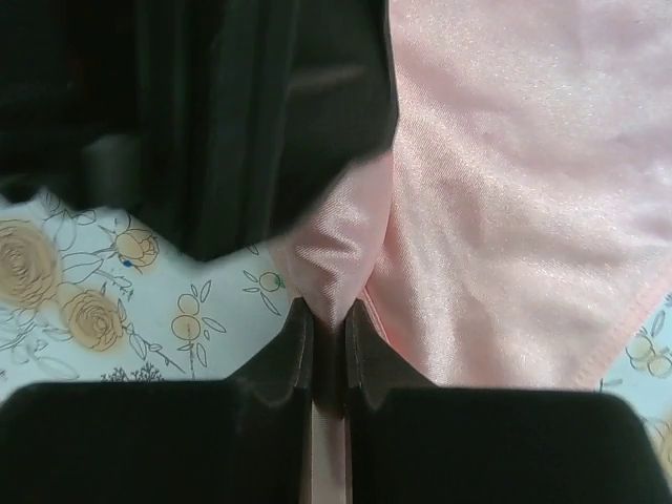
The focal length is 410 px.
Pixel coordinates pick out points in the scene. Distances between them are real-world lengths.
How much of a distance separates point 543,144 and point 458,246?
46 millimetres

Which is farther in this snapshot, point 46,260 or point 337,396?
point 46,260

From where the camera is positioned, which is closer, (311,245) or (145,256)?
(311,245)

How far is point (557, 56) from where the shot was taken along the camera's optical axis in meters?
0.141

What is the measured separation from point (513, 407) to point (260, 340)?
0.476ft

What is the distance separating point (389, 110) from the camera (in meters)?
0.107

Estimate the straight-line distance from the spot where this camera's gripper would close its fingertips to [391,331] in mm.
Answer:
25

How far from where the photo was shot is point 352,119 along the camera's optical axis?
9.5 centimetres

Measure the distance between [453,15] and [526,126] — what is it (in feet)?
0.152

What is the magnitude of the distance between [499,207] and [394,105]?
6.0cm

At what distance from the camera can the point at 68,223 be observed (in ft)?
0.564

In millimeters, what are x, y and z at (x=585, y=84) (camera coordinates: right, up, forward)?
(86, 59, 141)

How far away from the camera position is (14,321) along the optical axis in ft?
0.598

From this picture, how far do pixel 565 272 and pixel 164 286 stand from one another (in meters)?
0.156

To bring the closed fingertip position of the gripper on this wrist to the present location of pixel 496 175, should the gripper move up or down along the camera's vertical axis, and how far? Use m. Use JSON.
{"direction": "up", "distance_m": 0.048}

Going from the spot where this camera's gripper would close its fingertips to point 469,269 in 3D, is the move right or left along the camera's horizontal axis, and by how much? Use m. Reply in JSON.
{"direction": "right", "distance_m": 0.051}

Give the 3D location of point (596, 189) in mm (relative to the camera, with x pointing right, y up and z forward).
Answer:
(92, 24, 144)

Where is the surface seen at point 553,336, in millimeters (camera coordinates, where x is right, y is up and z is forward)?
(81, -30, 152)

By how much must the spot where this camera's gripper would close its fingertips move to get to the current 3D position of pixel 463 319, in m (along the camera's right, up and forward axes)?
(0.049, -0.005, 0.006)

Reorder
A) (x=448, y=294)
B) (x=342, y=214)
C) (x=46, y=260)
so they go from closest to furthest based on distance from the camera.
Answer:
(x=342, y=214), (x=448, y=294), (x=46, y=260)

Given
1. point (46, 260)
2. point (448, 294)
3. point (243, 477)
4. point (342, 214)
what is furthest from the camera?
point (46, 260)

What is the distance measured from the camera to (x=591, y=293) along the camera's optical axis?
0.149 meters

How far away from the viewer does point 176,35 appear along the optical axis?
47 millimetres

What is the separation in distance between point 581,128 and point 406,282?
0.265 feet

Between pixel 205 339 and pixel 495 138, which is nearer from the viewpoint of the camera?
pixel 495 138

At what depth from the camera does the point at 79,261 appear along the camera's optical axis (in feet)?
0.571

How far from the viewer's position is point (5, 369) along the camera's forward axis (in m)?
0.186
